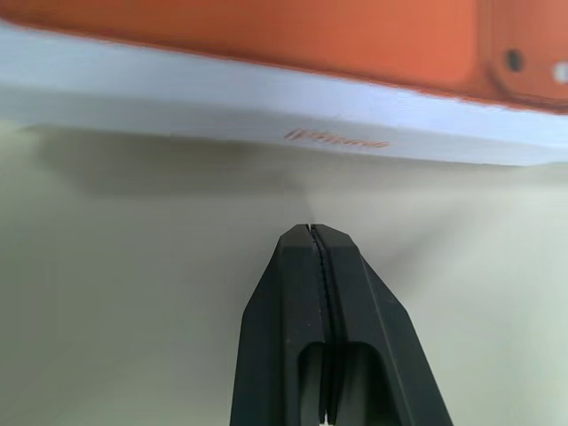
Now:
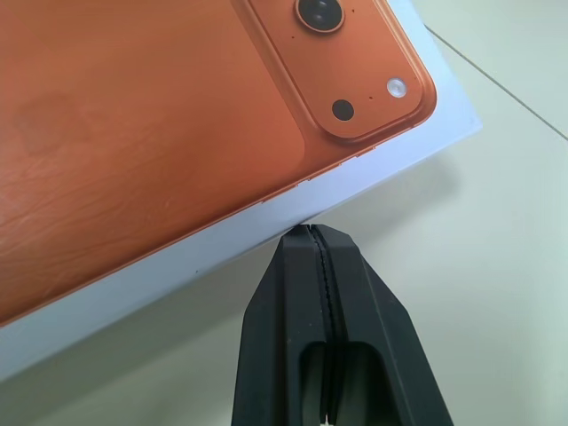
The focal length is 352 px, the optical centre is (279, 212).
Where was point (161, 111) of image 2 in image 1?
out of view
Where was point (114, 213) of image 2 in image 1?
out of view
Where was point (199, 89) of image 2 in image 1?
out of view
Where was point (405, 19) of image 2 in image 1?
out of view
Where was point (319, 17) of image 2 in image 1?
out of view
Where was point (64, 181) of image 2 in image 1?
out of view
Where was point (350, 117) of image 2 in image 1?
moved
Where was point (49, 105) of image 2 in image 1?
out of view
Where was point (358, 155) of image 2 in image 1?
moved
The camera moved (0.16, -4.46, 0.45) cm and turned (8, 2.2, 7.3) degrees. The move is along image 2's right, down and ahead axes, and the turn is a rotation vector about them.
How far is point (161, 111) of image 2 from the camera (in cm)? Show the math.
Match in image 1: out of view, so can't triangulate
Estimated depth ≈ 9.6 cm
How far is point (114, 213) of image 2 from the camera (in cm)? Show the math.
Match in image 1: out of view, so can't triangulate
Estimated depth ≈ 9.1 cm
